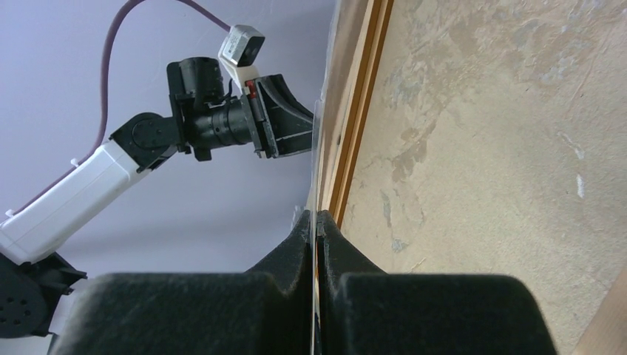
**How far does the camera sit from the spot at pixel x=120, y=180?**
40.4 centimeters

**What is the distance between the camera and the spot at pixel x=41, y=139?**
54.5 centimeters

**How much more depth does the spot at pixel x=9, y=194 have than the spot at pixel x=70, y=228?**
18.9 centimeters

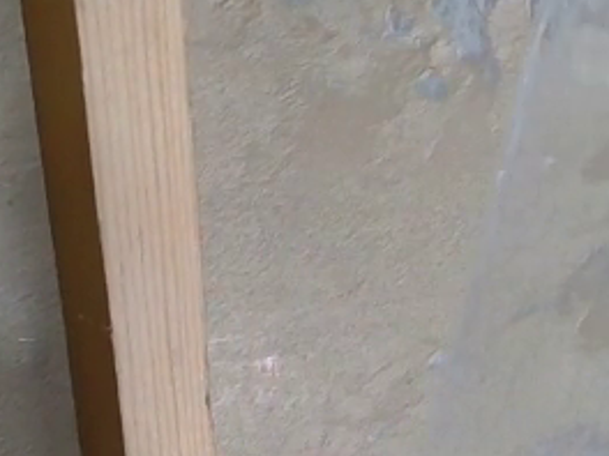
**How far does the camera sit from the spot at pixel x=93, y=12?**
13.1 centimeters

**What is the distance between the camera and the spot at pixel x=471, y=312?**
19.9 centimeters

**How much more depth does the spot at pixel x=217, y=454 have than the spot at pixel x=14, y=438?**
2.3 centimeters

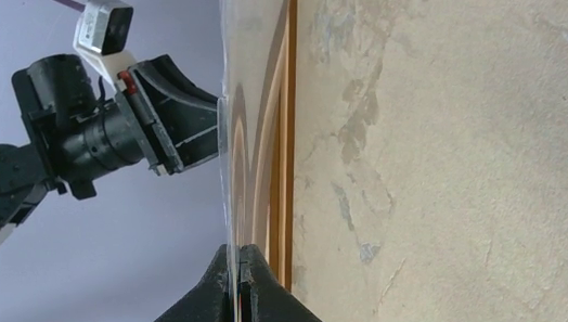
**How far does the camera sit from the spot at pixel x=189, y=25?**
56.3 centimeters

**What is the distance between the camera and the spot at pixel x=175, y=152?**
40.9 centimeters

